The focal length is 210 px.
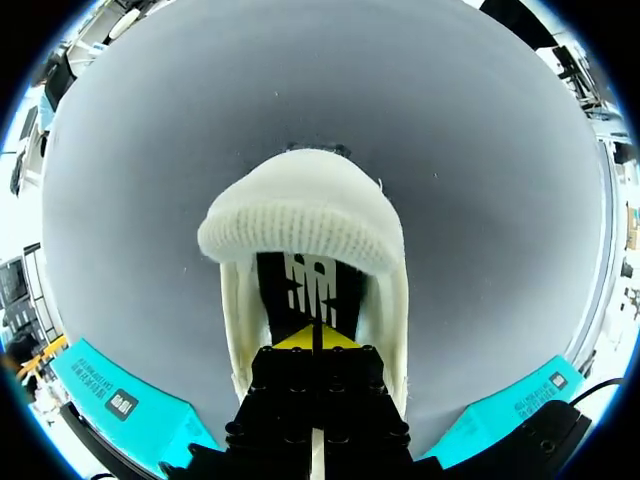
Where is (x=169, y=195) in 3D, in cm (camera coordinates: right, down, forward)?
(-13.0, -4.4, 14.8)

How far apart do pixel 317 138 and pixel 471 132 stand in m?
0.14

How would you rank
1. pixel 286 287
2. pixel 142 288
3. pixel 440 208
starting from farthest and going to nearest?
1. pixel 142 288
2. pixel 440 208
3. pixel 286 287

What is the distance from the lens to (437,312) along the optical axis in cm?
16.3

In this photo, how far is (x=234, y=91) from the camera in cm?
13.1

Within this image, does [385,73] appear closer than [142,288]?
Yes

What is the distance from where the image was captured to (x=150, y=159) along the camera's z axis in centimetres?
14.2

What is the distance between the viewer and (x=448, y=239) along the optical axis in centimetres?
15.0

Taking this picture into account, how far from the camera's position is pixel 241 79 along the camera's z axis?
129 millimetres

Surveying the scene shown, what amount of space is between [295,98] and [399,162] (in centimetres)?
9.3

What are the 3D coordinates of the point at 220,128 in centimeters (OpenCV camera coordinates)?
(-7.9, -9.4, 13.8)

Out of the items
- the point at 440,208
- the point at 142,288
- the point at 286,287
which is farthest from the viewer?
the point at 142,288

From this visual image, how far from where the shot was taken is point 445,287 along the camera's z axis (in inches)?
6.23

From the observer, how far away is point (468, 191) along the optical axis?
0.14m

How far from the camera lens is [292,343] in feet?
0.29

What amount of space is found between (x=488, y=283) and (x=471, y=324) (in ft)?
0.15

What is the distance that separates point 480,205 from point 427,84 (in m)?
0.12

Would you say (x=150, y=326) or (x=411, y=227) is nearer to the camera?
(x=411, y=227)

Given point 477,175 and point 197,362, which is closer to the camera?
point 477,175

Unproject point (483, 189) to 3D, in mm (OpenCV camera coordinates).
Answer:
(147, -50, 141)

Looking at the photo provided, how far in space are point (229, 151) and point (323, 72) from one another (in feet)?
0.33

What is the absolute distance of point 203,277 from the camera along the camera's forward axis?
0.16 m

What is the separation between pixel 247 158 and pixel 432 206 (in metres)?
0.15
